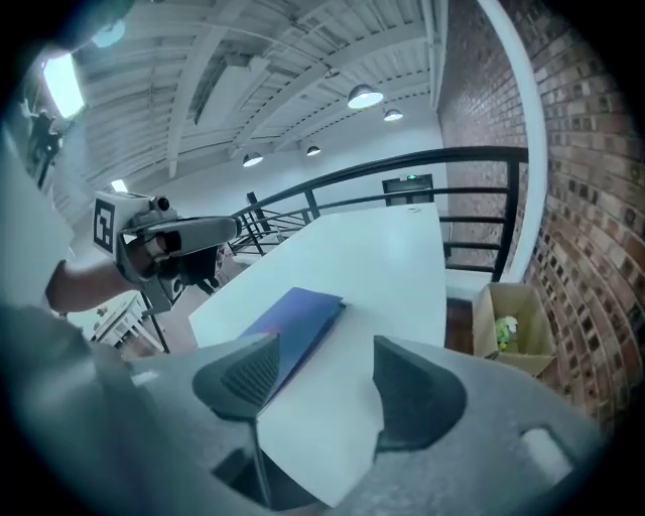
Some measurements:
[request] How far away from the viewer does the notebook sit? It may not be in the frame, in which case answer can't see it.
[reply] About 25cm from the camera.
